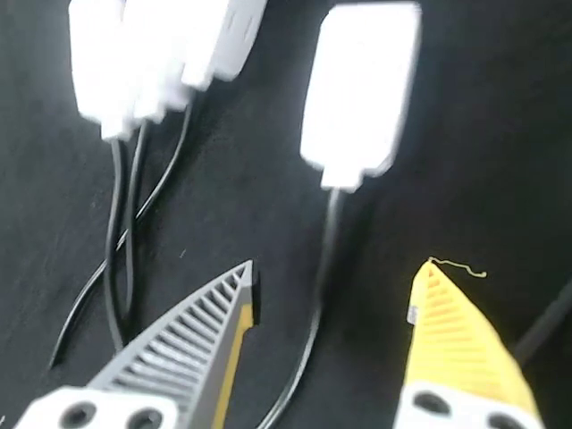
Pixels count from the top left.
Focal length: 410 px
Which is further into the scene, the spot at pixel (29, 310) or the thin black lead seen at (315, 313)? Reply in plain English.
The spot at pixel (29, 310) is further away.
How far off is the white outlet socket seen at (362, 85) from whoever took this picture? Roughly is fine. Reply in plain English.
Approximately 132 millimetres.
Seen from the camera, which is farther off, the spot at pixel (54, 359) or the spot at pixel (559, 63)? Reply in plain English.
The more distant is the spot at pixel (54, 359).
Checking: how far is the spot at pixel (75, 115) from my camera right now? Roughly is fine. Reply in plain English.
The camera is 199 millimetres from the spot at pixel (75, 115).
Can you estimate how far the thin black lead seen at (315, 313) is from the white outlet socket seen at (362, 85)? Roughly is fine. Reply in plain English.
Somewhere around 80 millimetres.
